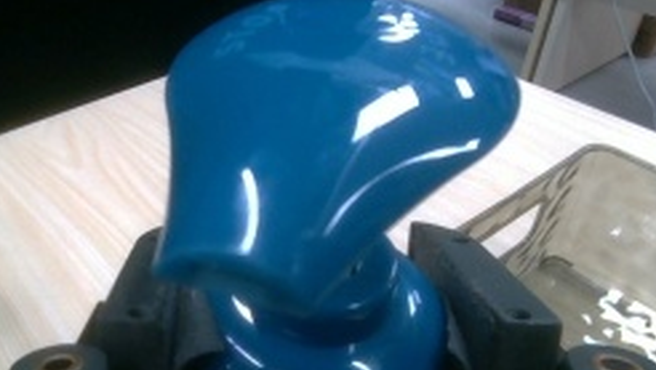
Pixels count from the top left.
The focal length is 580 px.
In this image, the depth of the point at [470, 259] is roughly 9.2 centimetres.
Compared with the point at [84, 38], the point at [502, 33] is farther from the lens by 138.5 centimetres.
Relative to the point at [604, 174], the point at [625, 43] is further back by 178.3 centimetres.
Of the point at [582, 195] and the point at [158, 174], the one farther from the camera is the point at [158, 174].
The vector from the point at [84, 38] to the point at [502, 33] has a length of 177.6 centimetres.
